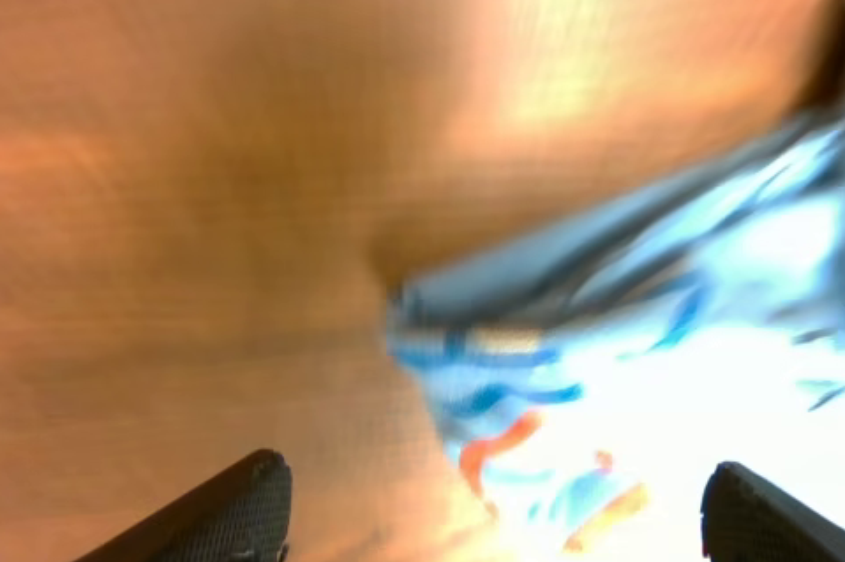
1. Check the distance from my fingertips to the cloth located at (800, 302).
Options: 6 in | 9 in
6 in
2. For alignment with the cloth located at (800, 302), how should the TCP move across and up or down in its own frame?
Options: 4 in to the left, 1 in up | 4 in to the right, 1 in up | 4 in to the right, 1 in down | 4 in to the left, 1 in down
4 in to the right, 1 in down
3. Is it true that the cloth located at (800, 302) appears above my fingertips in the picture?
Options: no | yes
yes
